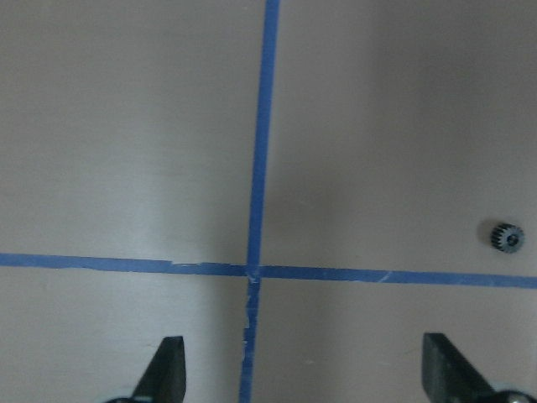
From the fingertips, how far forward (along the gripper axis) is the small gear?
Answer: around 0.145 meters
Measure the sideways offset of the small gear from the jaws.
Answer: 0.169 meters to the right
